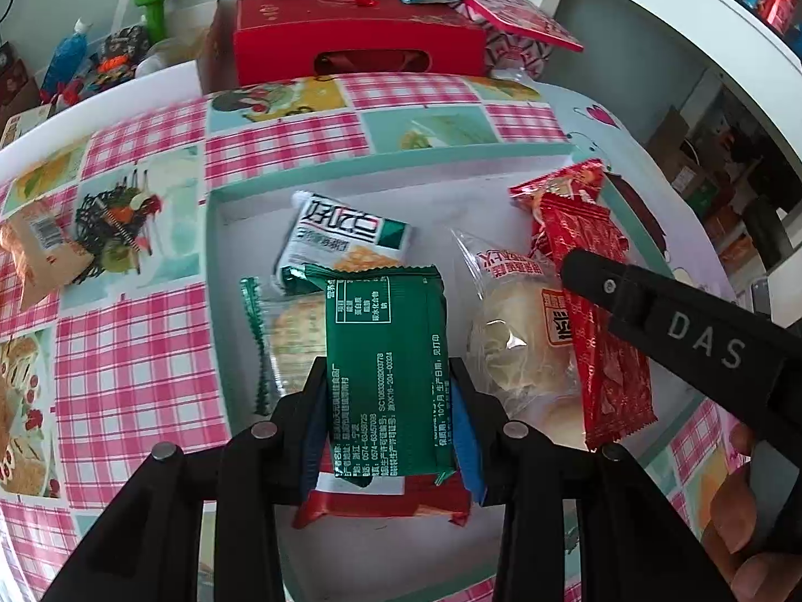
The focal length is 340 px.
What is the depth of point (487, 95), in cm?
28.9
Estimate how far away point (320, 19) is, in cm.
30.0
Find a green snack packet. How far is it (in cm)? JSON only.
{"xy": [385, 318], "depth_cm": 11.1}
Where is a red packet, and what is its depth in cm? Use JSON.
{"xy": [615, 373], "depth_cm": 11.6}
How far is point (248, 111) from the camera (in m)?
0.238
